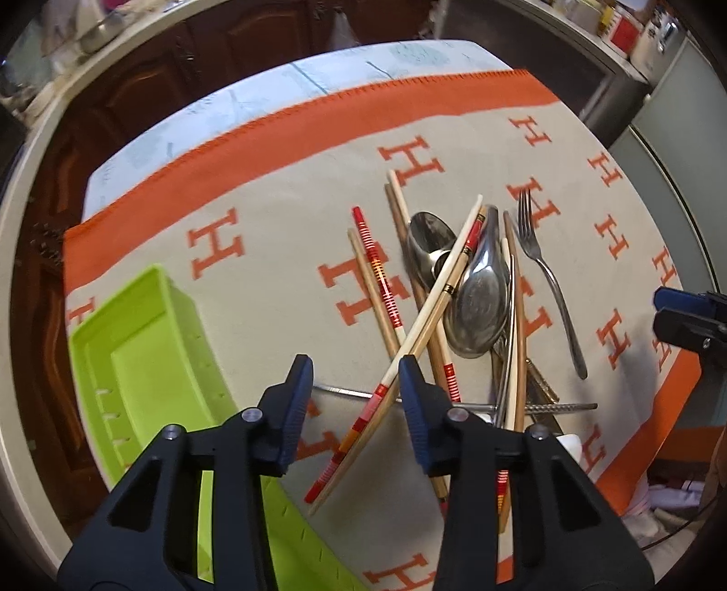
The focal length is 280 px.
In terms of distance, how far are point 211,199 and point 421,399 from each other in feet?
0.712

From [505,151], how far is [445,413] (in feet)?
0.854

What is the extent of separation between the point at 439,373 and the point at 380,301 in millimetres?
60

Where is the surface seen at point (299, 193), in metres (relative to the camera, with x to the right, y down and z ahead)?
(-0.044, -0.072, 0.207)

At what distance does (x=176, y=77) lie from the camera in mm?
440

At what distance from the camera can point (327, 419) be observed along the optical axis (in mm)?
158

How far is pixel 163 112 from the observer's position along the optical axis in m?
0.506

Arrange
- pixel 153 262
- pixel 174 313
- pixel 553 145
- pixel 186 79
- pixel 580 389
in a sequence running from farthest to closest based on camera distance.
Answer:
1. pixel 186 79
2. pixel 553 145
3. pixel 153 262
4. pixel 580 389
5. pixel 174 313

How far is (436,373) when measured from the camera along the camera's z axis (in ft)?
0.536

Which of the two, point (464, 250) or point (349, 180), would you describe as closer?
point (464, 250)

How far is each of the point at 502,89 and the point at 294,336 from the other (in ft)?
1.285

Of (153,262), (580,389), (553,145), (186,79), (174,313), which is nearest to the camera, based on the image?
(174,313)

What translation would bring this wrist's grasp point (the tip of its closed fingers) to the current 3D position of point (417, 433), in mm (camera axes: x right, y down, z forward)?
(21, 16, -46)

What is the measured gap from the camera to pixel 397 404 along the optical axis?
16.0cm

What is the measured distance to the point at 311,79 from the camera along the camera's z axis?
27.1 centimetres

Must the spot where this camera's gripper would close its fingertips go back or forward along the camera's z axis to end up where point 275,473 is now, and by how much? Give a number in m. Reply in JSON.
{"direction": "back", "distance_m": 0.064}

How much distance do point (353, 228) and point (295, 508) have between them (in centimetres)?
19.9

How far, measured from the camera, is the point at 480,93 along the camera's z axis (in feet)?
0.858

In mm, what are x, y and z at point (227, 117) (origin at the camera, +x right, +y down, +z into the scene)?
(-145, -189, 251)

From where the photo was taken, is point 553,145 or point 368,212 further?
point 553,145

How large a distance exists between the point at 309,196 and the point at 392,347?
0.126 meters

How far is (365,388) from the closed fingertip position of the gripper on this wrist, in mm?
44

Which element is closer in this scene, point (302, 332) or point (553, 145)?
point (302, 332)

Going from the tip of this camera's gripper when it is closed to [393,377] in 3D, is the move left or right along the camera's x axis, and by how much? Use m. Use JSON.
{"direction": "right", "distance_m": 0.021}

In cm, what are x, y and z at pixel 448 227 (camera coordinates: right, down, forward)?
(6.3, -3.9, 18.0)

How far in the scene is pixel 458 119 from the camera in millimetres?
240

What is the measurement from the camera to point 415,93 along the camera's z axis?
0.829 ft
